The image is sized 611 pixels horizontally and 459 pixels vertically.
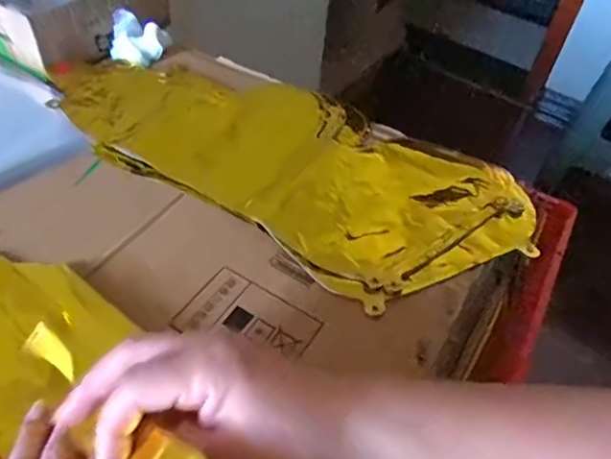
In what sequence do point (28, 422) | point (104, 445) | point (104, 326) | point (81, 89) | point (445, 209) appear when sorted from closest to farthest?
1. point (104, 445)
2. point (28, 422)
3. point (104, 326)
4. point (445, 209)
5. point (81, 89)

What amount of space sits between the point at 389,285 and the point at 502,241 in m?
0.115

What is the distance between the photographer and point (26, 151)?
0.523 m

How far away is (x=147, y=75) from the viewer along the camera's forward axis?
597 mm

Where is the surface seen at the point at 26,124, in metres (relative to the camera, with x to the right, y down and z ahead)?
(-0.273, -0.103, 0.543)

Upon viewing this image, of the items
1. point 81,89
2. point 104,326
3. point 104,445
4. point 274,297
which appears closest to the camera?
point 104,445

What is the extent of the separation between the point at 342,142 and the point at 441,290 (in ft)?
0.596

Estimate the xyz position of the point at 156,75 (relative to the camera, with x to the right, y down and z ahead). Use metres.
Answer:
(-0.160, -0.166, 0.599)

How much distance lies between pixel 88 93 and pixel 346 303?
339 mm

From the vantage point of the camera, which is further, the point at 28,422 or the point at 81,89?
the point at 81,89

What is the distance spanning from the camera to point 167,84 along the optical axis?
59.0 cm

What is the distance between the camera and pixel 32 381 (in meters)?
0.349

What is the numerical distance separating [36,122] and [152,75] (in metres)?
0.127

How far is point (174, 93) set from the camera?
22.78 inches

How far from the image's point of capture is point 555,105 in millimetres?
1924

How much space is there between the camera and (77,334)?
1.205 feet

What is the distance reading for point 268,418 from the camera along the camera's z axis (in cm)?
24.0

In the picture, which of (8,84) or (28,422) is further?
(8,84)

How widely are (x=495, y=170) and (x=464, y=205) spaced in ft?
0.235

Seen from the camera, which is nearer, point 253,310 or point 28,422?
point 28,422

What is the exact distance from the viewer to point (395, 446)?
0.255m

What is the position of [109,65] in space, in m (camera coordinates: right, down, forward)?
(-0.209, -0.175, 0.593)

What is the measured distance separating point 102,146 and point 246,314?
0.223 m
